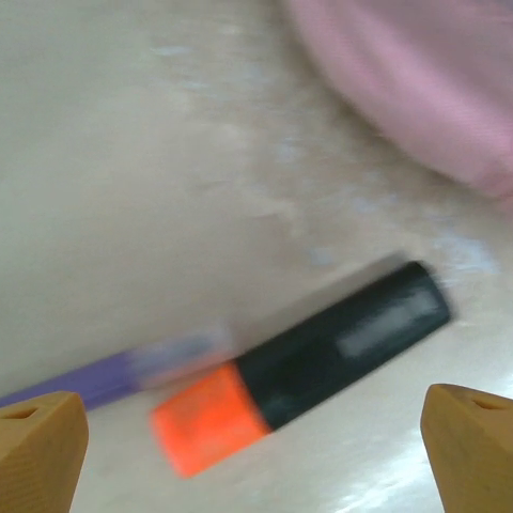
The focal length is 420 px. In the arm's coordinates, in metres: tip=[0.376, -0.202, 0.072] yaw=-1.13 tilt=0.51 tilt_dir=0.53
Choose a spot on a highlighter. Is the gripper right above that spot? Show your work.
Highlighter: pixel (306, 363)
Going straight down, the gripper lands at: (255, 368)
Gap right in the image: about 0.016 m
Gap up in the image: about 0.001 m
Image right, in the arm's axes = (cos(yaw), sin(yaw)) = (cos(-1.13), sin(-1.13)) = (0.427, -0.904)
Image up, in the arm's axes = (-sin(yaw), cos(yaw)) = (0.904, 0.427)
Move = gap right * image right + gap up * image up = 0.016 * (0.427, -0.904) + 0.001 * (0.904, 0.427) = (0.008, -0.014) m
Target = tip + move = (0.376, -0.202) + (0.008, -0.014) = (0.384, -0.216) m
Length of the move = sqrt(0.008^2 + (-0.014)^2) = 0.016 m
Lined up (within 0.02 m)? 0.016 < 0.02, so yes
